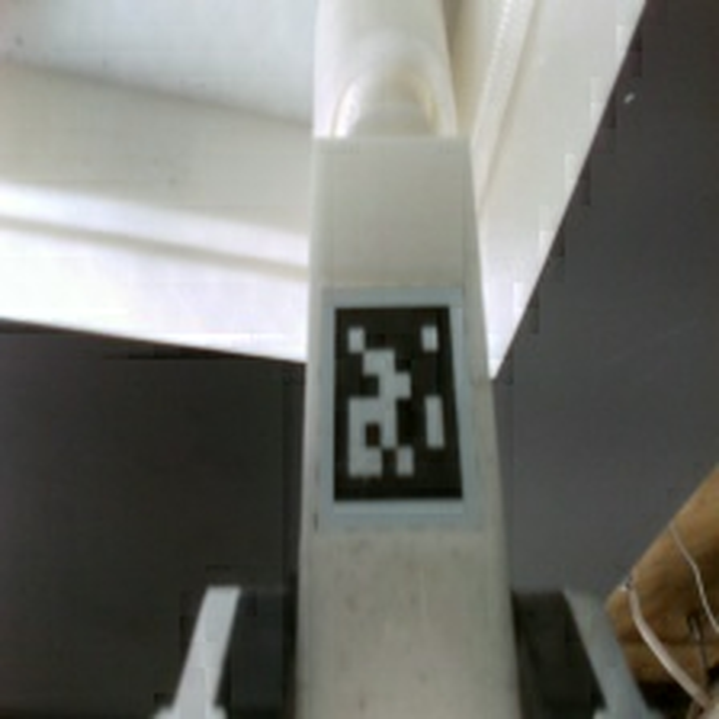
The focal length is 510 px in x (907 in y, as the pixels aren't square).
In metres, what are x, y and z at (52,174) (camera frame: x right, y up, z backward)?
(-0.074, 0.024, -0.121)

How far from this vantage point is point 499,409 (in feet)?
0.730

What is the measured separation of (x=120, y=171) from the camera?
126 millimetres

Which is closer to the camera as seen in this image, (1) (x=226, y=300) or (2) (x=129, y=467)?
(1) (x=226, y=300)

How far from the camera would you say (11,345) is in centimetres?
18.8

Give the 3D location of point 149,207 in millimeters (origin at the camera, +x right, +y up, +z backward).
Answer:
(-53, 20, -124)

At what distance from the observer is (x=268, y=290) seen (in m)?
0.137

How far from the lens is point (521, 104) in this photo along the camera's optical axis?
4.51 inches

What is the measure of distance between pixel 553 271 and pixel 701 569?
8.470 ft

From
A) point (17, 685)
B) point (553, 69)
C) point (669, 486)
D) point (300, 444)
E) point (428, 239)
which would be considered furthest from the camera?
point (17, 685)

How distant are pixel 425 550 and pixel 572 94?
0.076 m

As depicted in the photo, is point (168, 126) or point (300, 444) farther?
point (300, 444)

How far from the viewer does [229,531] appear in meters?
0.260

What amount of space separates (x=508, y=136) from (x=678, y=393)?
153mm

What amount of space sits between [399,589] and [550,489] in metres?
0.211

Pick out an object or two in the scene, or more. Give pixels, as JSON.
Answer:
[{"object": "leg", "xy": [399, 386]}]

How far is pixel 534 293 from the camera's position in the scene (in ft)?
0.618

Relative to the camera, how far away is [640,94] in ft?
0.495
